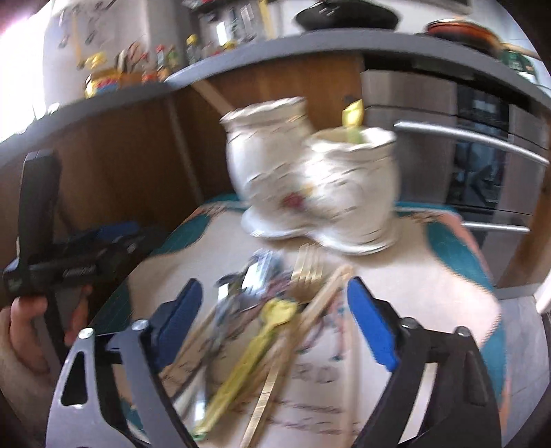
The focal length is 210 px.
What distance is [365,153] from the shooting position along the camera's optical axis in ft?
0.474

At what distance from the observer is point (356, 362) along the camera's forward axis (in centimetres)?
12.2

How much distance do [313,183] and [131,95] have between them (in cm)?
44.6

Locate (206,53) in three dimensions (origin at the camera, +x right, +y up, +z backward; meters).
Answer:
(-0.300, 0.773, -0.684)

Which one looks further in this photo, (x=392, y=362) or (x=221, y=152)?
(x=221, y=152)

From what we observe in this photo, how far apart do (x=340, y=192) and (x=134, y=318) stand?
0.810 feet

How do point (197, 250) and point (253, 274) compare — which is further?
point (197, 250)

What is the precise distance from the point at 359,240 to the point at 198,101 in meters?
0.488

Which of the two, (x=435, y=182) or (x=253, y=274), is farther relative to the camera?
(x=435, y=182)

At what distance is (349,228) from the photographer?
7.25 inches

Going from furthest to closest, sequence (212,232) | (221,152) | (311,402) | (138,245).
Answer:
1. (221,152)
2. (212,232)
3. (138,245)
4. (311,402)

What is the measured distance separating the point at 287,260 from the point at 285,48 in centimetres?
37.8

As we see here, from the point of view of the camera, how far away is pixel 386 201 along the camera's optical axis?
0.548 feet

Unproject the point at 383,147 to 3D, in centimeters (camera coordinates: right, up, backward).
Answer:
(8.8, 6.3, -14.5)

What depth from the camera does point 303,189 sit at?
0.623ft

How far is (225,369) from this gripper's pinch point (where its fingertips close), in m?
0.085

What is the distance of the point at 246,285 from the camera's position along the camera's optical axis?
8.20 inches

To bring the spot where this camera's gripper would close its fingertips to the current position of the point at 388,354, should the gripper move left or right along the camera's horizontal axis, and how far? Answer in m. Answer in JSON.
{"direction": "right", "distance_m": 0.041}

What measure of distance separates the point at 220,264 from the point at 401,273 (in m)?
0.198

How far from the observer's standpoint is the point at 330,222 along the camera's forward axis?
192 millimetres

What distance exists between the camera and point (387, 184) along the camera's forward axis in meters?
0.160

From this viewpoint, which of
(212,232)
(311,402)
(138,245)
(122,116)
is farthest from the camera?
(122,116)

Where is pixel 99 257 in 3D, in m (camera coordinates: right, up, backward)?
(-0.118, -0.022, -0.108)

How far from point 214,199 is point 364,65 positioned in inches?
15.74

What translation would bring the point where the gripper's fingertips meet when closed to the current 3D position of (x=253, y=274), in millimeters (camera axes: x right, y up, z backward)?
(-22, -15, -90)

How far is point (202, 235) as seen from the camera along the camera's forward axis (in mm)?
293

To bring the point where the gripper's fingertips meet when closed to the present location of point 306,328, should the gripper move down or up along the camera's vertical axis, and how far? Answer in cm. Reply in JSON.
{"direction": "down", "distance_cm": 4.7}
